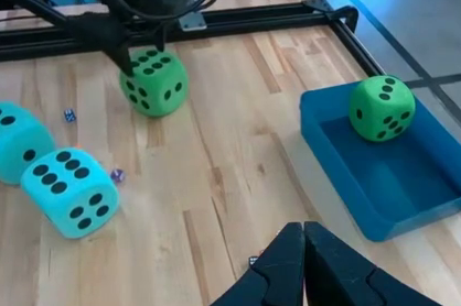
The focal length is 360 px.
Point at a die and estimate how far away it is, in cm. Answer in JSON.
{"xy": [382, 101], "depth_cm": 54.2}
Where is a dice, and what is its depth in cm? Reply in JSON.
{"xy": [4, 139], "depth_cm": 44.6}
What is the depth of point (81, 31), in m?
0.436
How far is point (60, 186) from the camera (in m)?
0.407
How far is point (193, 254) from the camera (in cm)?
45.6
